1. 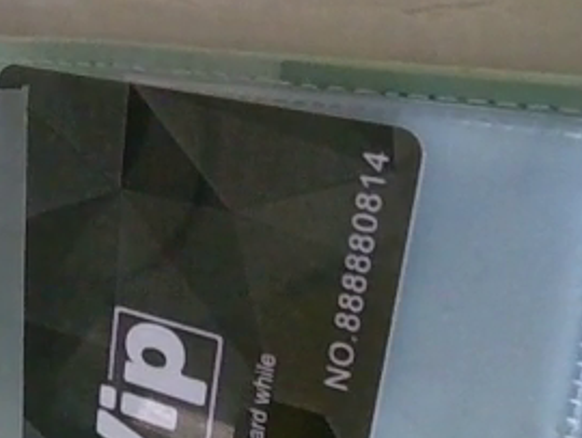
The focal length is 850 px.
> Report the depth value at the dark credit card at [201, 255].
Approx. 9.9 centimetres
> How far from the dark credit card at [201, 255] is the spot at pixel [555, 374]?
Approx. 4.0 centimetres
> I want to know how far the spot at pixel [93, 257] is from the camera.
Approx. 10.5 centimetres
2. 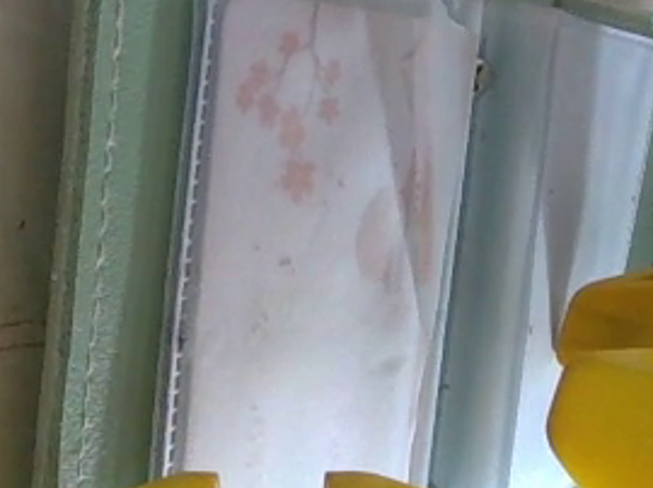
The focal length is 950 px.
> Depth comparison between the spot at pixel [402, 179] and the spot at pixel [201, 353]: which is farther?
The spot at pixel [402, 179]
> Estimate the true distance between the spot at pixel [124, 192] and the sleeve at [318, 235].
Approx. 3.2 centimetres
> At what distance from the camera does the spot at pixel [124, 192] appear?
Approx. 9.1 centimetres
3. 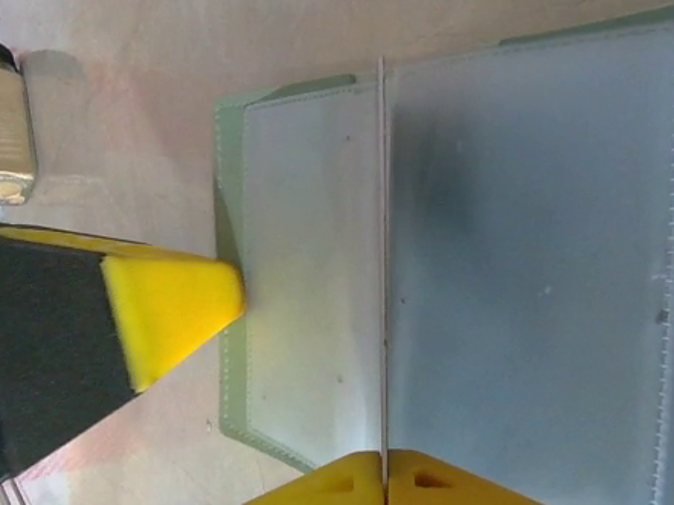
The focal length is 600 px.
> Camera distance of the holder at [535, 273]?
Approx. 10.0 centimetres
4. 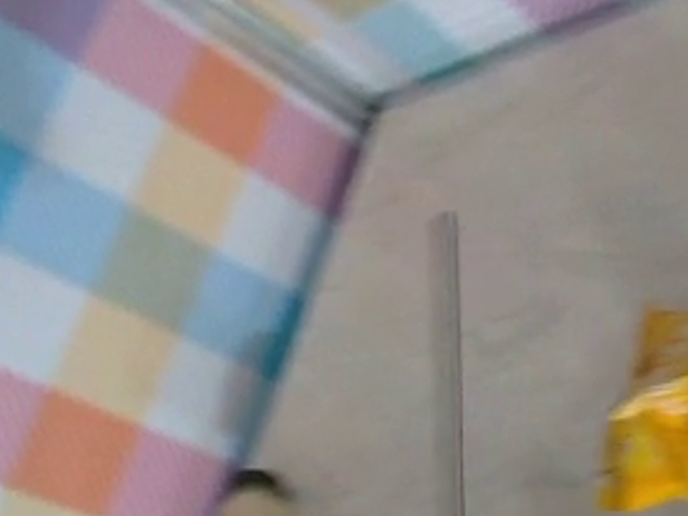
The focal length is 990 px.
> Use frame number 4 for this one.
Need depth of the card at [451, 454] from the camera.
Approx. 63.0 centimetres
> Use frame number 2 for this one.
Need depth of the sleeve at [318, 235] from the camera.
Approx. 11.7 centimetres
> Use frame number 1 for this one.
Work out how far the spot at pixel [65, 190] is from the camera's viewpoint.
Approx. 10.5 centimetres
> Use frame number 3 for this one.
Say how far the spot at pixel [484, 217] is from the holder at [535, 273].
Approx. 1.5 centimetres
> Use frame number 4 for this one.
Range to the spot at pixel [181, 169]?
Approx. 93.7 centimetres
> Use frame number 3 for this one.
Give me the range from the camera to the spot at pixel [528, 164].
Approx. 10.0 centimetres
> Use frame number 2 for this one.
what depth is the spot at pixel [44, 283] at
Approx. 9.8 centimetres
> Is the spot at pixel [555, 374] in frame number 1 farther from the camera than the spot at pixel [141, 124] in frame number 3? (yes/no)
No
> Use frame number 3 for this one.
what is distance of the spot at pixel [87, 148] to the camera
Approx. 31.9 centimetres
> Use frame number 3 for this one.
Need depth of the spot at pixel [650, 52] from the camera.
Approx. 8.5 centimetres
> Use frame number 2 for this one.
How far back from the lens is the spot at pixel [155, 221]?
Approx. 9.6 centimetres
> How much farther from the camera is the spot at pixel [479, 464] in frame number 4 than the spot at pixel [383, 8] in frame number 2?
48.7 centimetres
